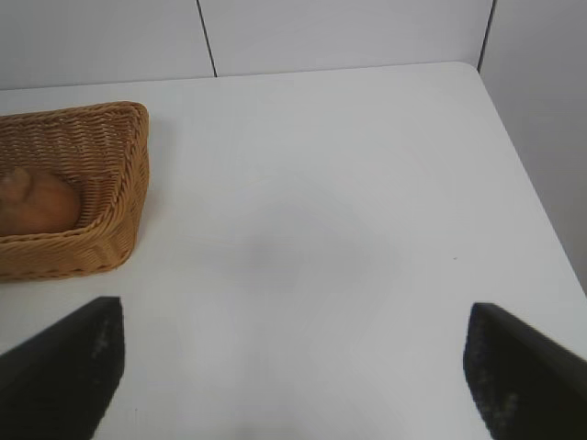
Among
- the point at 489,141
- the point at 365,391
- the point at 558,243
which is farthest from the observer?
the point at 489,141

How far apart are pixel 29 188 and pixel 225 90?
316mm

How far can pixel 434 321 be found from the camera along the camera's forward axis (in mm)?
396

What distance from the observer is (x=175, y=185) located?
1.767 ft

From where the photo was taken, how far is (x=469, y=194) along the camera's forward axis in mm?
497

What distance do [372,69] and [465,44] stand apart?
13.1 cm

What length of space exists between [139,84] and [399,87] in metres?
0.382

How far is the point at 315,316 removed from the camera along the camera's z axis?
406mm

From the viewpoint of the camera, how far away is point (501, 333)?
0.344 ft

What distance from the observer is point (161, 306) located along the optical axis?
42.4cm

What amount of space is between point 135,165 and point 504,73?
51.7 cm

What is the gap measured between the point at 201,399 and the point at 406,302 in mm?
185

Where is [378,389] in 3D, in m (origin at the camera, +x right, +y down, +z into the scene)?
(0.064, 0.127, 0.358)

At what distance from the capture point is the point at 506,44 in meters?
0.632

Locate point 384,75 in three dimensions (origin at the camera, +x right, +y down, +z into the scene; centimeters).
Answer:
(13.2, -20.9, 67.9)

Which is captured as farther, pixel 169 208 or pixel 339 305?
pixel 169 208

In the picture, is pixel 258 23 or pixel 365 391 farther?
pixel 258 23

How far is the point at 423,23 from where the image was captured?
25.07 inches

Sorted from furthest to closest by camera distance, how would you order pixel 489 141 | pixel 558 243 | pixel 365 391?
1. pixel 489 141
2. pixel 558 243
3. pixel 365 391

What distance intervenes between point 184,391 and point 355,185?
0.275 meters

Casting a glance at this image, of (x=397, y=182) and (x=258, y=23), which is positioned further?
(x=258, y=23)

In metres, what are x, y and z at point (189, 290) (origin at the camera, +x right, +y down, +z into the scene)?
(-0.095, 0.065, 0.434)

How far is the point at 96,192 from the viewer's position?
531 mm
